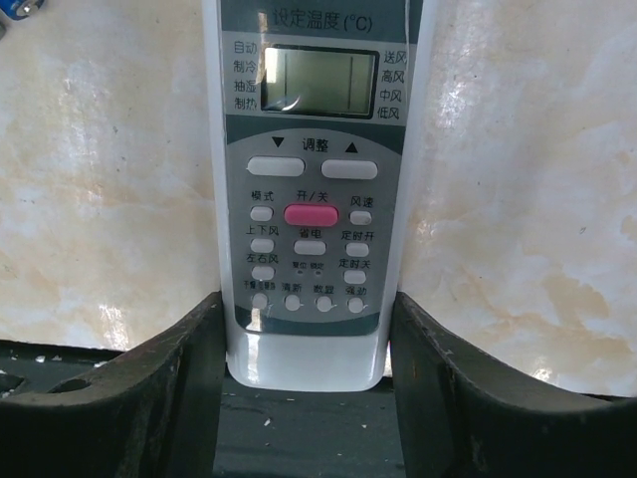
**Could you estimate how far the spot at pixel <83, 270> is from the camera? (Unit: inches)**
~5.8 inches

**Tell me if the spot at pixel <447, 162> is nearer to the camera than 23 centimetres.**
Yes

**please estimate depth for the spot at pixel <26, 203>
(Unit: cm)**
~13.6 centimetres

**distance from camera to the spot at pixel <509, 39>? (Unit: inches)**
~4.4 inches

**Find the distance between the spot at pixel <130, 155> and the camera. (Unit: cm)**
~12.8 centimetres

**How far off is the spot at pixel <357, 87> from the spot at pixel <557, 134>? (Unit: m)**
~0.064 metres

